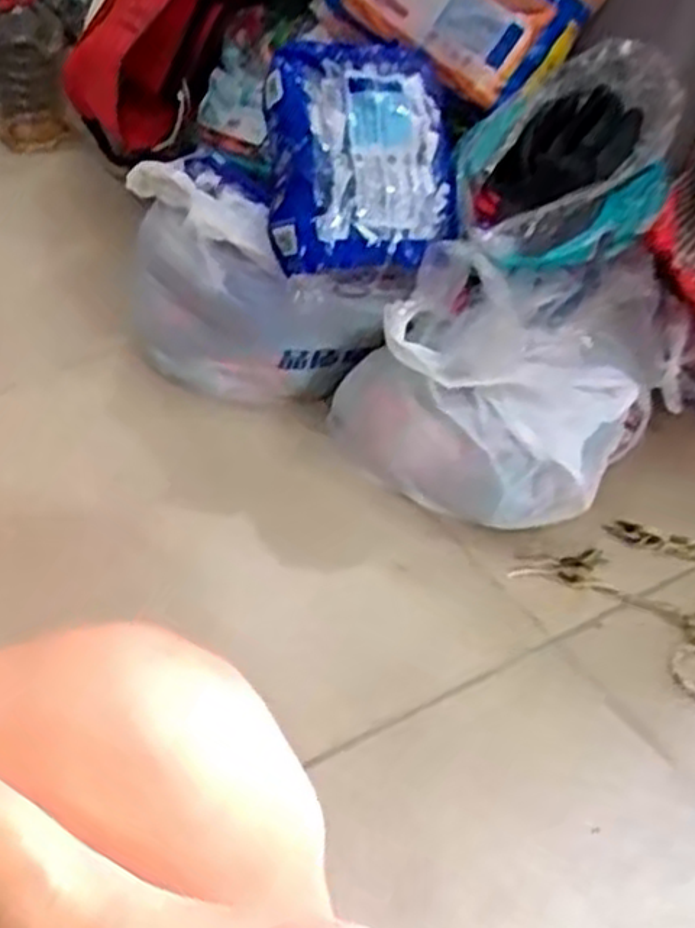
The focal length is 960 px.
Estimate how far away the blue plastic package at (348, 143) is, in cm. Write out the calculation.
Edges: (351, 42), (351, 276)
True span ~ 23.1 cm
Span in pixels = 276 - 42 = 234 px
Depth = focal length * true span / span in pixels = 960 * 23.1 / 234 = 94.8 cm
